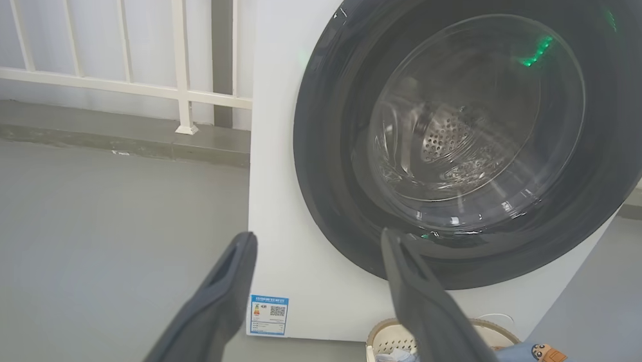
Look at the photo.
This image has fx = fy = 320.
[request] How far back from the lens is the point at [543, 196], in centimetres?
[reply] ~46.2cm
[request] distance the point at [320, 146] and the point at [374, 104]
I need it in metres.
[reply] ~0.087m
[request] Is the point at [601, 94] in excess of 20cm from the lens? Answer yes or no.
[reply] Yes
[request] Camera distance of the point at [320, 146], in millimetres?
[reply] ~385mm
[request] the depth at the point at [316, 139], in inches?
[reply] ~14.9in
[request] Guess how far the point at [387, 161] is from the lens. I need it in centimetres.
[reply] ~46.2cm
